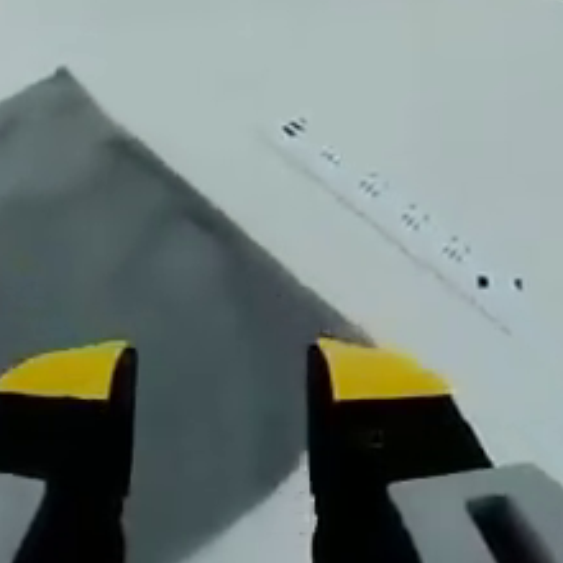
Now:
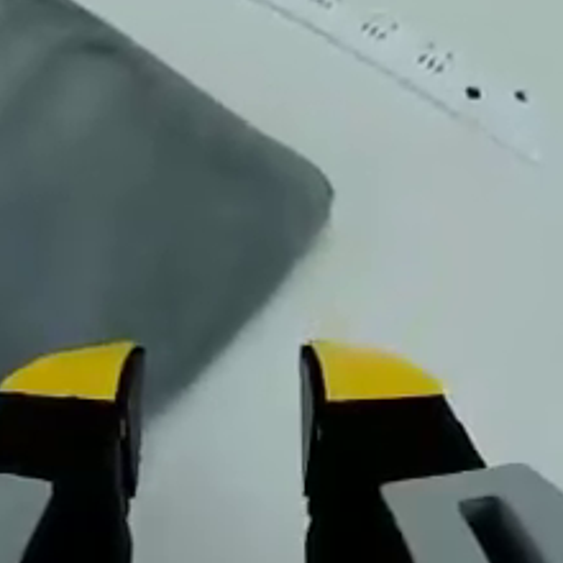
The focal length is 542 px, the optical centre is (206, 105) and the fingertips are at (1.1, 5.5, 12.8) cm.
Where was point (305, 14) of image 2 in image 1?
[356, 200]
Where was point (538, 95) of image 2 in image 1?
[534, 285]
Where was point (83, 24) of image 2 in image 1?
[171, 189]
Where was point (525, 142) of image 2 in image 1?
[523, 331]
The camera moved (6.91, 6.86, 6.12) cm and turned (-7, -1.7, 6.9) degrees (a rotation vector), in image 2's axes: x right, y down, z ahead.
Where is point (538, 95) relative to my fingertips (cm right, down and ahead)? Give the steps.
Match in image 1: (534, 285)
Lens distortion: too large to triangulate
Depth ≈ 29.3 cm
Right of the camera ≈ 20.8 cm
Down from the camera ≈ -0.6 cm
From the fingertips = (right, down, depth) − fingertips = (20.8, -0.6, 29.3) − (1.1, 5.5, 12.8) = (19.7, -6.1, 16.5) cm
Would closing now pinch that exact spot? no
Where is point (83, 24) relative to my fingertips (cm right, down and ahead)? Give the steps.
Match in image 1: (171, 189)
Lens distortion: small
With the camera's turn undone = (171, 189) rotated by (7, 1.7, -6.9) degrees = (194, 125)
Shift in x = 194 − 83 = 111 px
Pixels from centre = 194 − 206 = -12 px
Depth = (focal length × move right − pixels from centre × move ahead) ÷ shift = (542 × 6.91 − (-12) × 6.12) ÷ 111 = (3745.22 − (-73.44)) ÷ 111 = 3818.66 ÷ 111 = 34.4 cm
Right of the camera ≈ -8.0 cm
Down from the camera ≈ -5.3 cm
From the fingertips = (right, down, depth) − fingertips = (-8.0, -5.3, 34.4) − (1.1, 5.5, 12.8) = (-9.1, -10.8, 21.6) cm
Would closing now pinch that exact spot? no
